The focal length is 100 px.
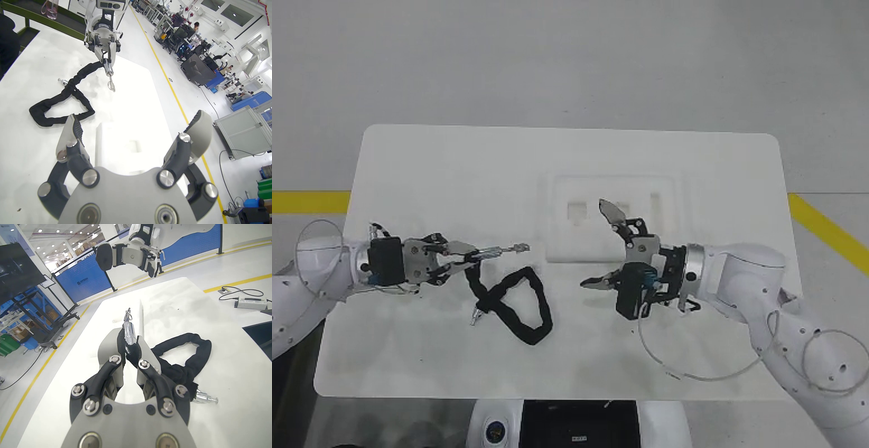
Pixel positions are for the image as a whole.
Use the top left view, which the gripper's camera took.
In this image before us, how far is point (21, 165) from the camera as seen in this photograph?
19.1 cm

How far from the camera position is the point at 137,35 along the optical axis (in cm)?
338.0

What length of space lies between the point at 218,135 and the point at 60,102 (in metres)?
3.270

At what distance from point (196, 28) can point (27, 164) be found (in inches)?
226.27

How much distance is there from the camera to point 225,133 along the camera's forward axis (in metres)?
2.266

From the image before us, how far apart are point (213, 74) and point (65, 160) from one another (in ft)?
14.368

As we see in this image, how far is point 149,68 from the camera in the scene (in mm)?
2410

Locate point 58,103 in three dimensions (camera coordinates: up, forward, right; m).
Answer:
(0.014, 0.291, -0.213)

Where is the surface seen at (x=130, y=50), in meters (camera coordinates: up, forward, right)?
(1.406, 2.456, -0.025)

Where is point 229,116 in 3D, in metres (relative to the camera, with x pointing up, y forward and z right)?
(-0.180, 2.206, 2.296)

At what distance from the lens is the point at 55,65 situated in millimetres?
350

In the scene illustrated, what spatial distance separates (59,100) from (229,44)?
5.486 metres

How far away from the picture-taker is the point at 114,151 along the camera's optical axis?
0.266 meters

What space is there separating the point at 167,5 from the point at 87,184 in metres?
7.114

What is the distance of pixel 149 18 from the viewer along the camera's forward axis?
15.702ft

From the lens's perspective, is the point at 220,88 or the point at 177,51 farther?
the point at 220,88

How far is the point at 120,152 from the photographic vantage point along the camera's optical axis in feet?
0.893

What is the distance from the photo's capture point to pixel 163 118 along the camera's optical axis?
49.8cm

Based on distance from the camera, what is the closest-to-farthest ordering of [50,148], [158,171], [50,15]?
1. [158,171]
2. [50,148]
3. [50,15]

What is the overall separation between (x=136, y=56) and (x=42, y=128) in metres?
2.581

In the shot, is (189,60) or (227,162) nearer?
(227,162)

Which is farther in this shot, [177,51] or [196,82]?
[177,51]

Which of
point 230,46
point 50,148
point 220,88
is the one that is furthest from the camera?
point 220,88
